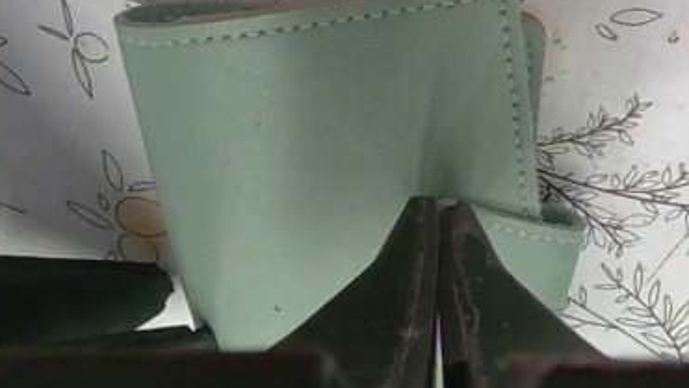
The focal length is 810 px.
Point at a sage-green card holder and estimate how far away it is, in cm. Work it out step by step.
Location: (331, 110)
Opposite edges: (156, 184), (535, 128)
Size in the image = sqrt((535 - 156)^2 + (184 - 128)^2) = 383 px
True size: about 7.5 cm
Distance = focal length * true size / size in the image = 810 * 7.5 / 383 = 15.9 cm
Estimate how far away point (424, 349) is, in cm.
8.1
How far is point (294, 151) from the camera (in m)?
0.15
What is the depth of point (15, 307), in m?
0.16
